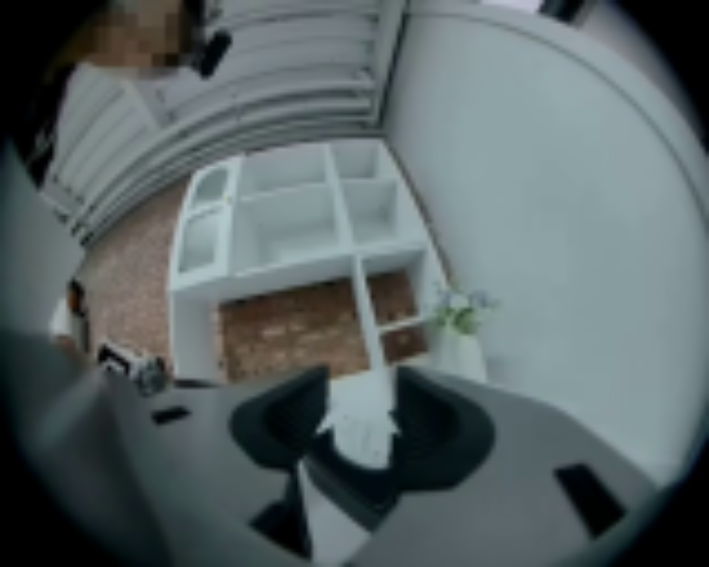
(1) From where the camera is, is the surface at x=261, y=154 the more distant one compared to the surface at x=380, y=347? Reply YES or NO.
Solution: YES.
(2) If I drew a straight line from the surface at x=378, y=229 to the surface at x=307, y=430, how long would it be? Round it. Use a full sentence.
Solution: distance from the surface at x=378, y=229 to the surface at x=307, y=430 is roughly 33 inches
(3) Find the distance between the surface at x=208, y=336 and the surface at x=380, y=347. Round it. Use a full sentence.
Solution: Going straight from the surface at x=208, y=336 to the surface at x=380, y=347 covers 29 inches.
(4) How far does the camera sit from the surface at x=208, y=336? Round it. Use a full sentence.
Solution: The z-distance from the camera to the surface at x=208, y=336 is 23 inches.
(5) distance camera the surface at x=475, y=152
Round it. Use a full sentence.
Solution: Measured from the camera, the surface at x=475, y=152 is 21 inches away.
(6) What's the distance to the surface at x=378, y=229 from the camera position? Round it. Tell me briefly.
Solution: The scene depth at the surface at x=378, y=229 is 32 inches.
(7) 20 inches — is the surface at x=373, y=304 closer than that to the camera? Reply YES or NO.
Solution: NO.
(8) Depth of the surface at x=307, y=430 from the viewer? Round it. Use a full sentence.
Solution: From the lens, the surface at x=307, y=430 is about 3 inches away.
